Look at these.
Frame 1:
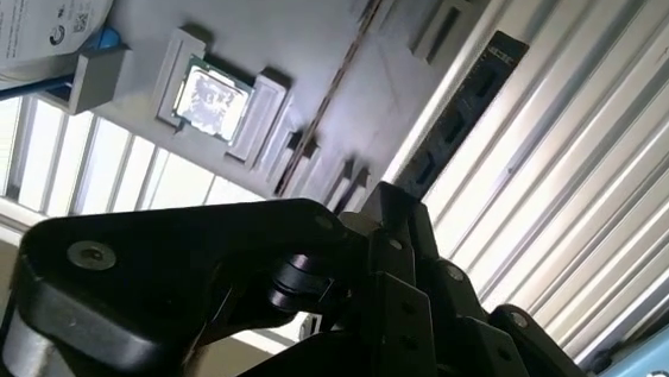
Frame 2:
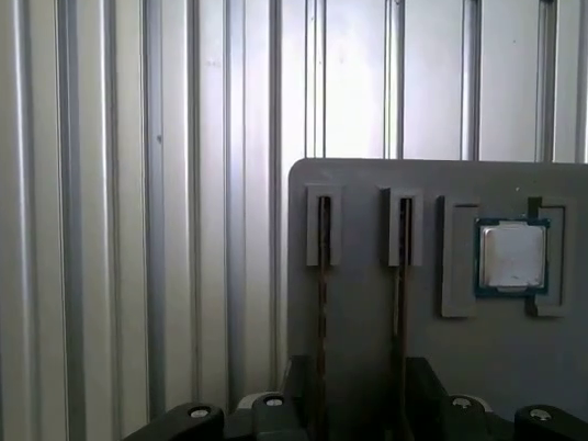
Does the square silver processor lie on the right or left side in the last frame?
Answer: right
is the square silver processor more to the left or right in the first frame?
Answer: left
